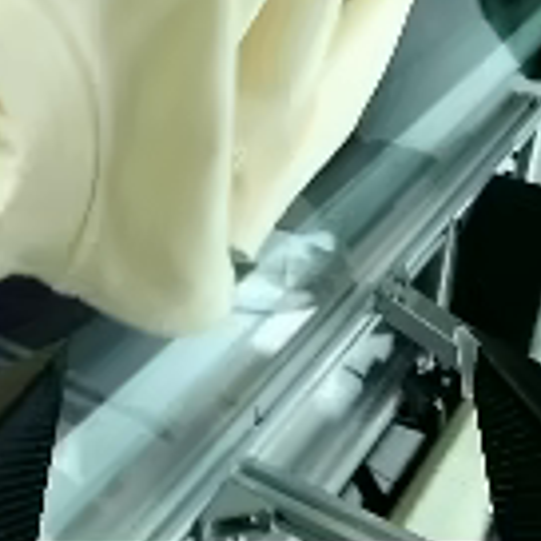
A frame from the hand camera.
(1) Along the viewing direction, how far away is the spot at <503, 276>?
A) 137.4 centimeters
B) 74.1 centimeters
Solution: B
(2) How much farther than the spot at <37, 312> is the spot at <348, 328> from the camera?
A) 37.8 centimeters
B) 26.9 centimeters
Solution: B
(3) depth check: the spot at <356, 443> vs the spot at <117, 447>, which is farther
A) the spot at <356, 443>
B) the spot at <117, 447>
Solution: A
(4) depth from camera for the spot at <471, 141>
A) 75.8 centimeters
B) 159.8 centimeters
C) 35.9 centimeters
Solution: A
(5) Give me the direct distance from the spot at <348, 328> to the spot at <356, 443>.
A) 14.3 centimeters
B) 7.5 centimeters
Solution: A
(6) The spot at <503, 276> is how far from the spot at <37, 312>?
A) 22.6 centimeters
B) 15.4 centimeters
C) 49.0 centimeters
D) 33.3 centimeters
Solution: C
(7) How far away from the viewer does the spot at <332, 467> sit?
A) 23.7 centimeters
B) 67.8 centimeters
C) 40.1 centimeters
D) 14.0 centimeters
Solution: B
